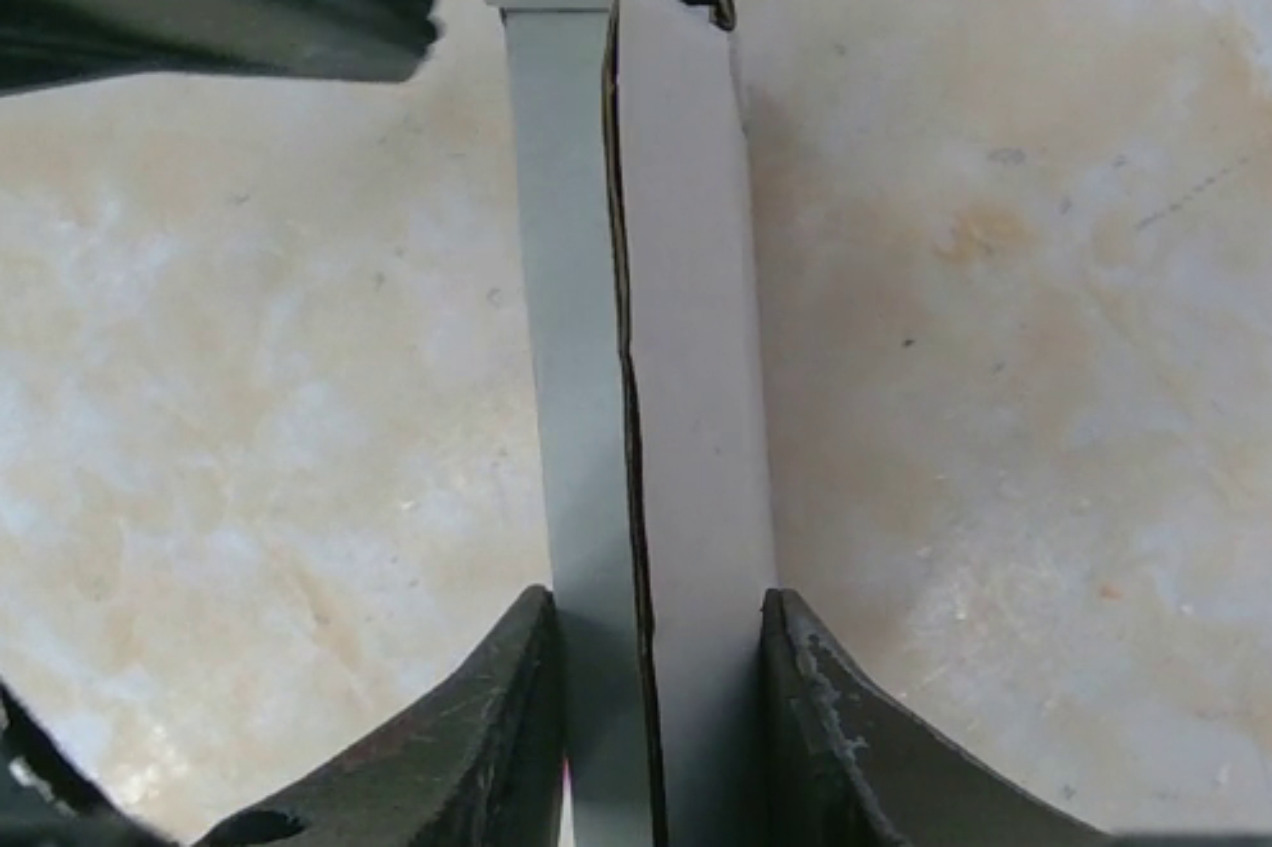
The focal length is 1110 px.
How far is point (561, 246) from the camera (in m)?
0.116
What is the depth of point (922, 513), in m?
0.204
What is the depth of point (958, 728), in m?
0.209
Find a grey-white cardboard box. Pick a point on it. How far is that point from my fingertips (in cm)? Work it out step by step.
Where the fingertips would meet: at (672, 613), depth: about 14.9 cm
Grey-white cardboard box: at (630, 134), depth: about 11.2 cm
Forward = object depth - fingertip depth = 11.2 - 14.9 = -3.7 cm
Right of the fingertips: about -0.3 cm
Down from the fingertips: about -5.3 cm
Distance = sqrt(forward^2 + right^2 + down^2) = sqrt((-3.7)^2 + (-0.3)^2 + (-5.3)^2) = 6.5 cm
